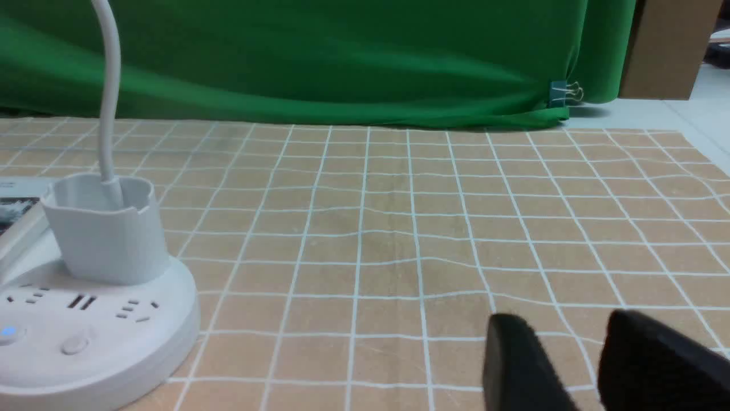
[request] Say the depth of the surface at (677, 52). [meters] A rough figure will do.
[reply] The camera is 0.63 m from the surface at (677, 52).
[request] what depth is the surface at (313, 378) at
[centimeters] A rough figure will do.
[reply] I'd estimate 31 cm.
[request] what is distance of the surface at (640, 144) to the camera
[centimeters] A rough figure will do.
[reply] Its depth is about 58 cm.
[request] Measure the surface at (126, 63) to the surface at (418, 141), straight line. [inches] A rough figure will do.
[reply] roughly 14 in
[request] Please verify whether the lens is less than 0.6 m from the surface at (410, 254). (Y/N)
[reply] Y
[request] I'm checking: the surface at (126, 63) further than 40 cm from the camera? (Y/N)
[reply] Y
